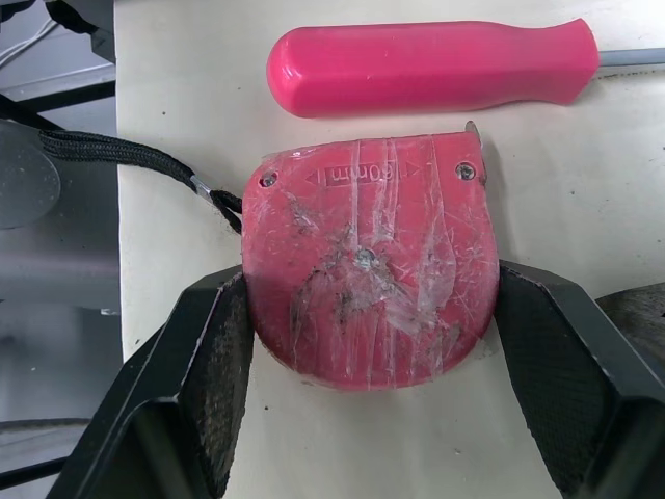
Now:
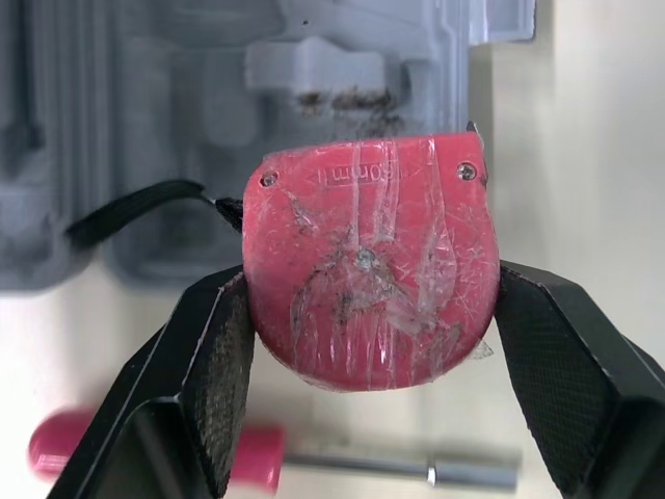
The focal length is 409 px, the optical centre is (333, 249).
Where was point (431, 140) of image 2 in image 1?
moved
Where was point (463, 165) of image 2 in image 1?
moved
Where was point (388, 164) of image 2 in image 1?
moved
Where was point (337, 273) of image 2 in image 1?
moved
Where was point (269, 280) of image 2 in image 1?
moved
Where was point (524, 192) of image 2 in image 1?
out of view
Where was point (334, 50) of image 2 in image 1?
out of view
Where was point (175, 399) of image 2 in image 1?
on the gripper
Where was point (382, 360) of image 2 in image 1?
moved
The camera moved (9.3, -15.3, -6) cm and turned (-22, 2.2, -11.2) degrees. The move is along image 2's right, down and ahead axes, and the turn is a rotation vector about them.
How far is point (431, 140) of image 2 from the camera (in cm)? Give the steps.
In image 1: it moved, so can't triangulate
Depth ~ 9.3 cm
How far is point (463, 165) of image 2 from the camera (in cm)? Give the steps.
In image 1: it moved, so can't triangulate
Depth ~ 9.3 cm
